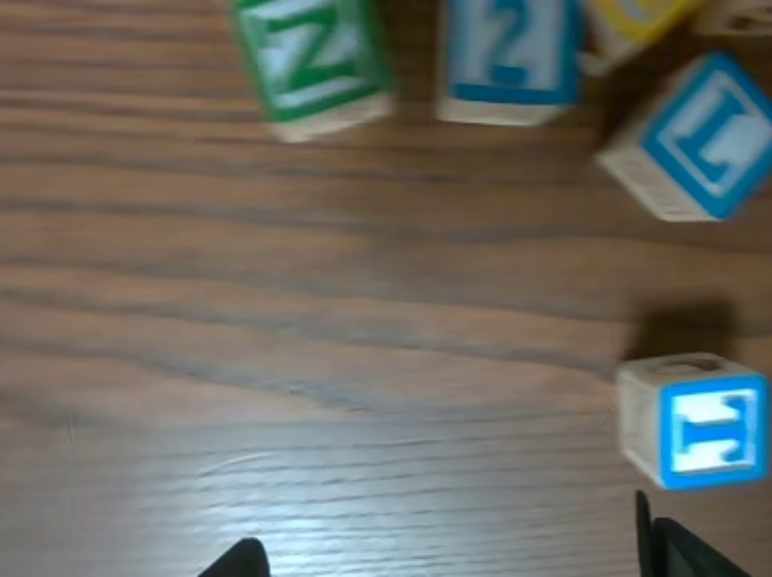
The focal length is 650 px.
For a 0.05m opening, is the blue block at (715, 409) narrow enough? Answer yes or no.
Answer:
Yes.
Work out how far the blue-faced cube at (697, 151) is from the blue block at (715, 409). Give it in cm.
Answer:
About 6.7cm.
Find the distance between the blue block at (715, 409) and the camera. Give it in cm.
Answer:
About 17.1cm.
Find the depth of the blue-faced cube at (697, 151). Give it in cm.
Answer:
About 15.8cm.
